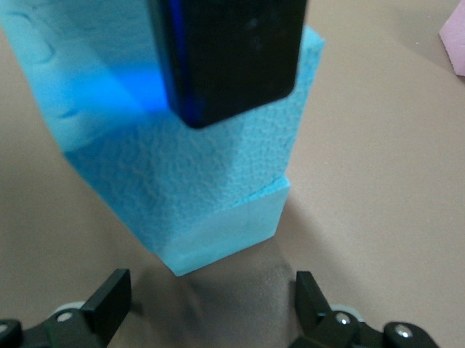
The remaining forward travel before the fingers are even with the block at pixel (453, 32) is 10 centimeters.
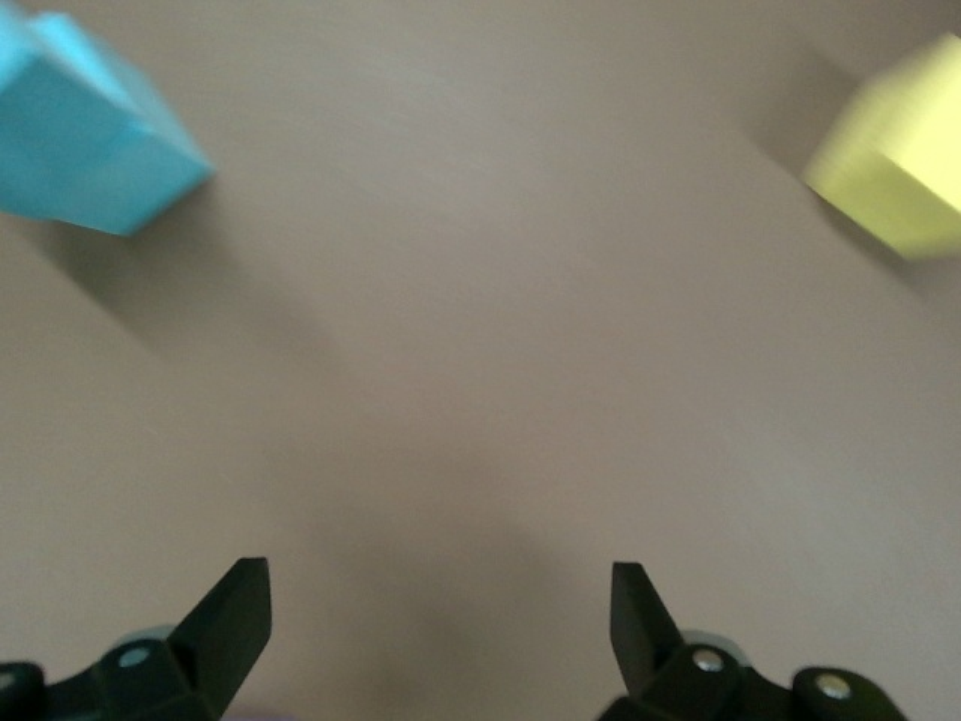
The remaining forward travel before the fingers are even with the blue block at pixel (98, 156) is 10 centimeters.
